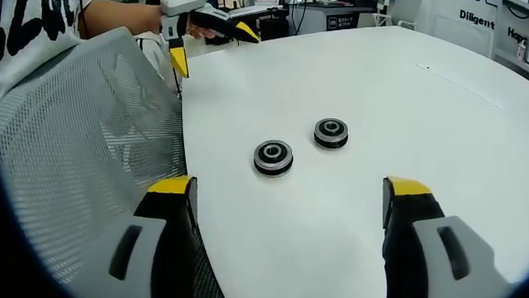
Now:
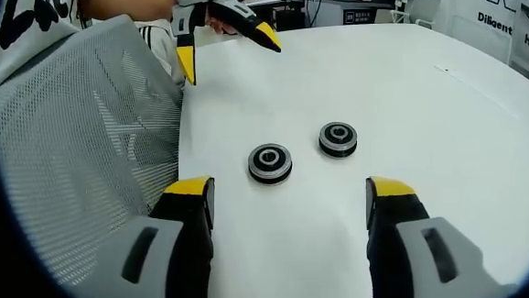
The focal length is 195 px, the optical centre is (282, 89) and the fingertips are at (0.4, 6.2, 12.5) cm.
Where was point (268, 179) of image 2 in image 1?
[273, 170]
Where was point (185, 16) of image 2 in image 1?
[172, 25]
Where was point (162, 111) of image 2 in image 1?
[160, 121]
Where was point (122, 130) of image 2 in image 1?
[126, 140]
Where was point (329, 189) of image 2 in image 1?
[328, 176]
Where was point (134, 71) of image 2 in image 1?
[132, 83]
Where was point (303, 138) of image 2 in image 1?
[299, 133]
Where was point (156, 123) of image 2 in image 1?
[157, 133]
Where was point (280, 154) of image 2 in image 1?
[282, 148]
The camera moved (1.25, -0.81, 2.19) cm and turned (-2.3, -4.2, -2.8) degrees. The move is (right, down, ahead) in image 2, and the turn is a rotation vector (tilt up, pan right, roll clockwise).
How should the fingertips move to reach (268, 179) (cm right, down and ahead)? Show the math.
In image 1: (273, 170)
Lens distortion: too large to triangulate
Depth ~ 16.2 cm
Right of the camera ~ -1.2 cm
Down from the camera ~ 8.1 cm
Offset = (right, down, depth) - fingertips = (-1.2, 8.1, 16.2) - (0.4, 6.2, 12.5) = (-1.6, 1.9, 3.7) cm
If I closed now, would that point be between the fingertips? no
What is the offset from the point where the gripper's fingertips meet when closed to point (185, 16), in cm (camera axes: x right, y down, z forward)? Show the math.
In image 1: (172, 25)
Lens distortion: too large to triangulate
Depth ~ 23.4 cm
Right of the camera ~ -13.6 cm
Down from the camera ~ -10.1 cm
Offset = (right, down, depth) - fingertips = (-13.6, -10.1, 23.4) - (0.4, 6.2, 12.5) = (-14.0, -16.3, 10.9) cm
If I closed now, would that point be between the fingertips? no
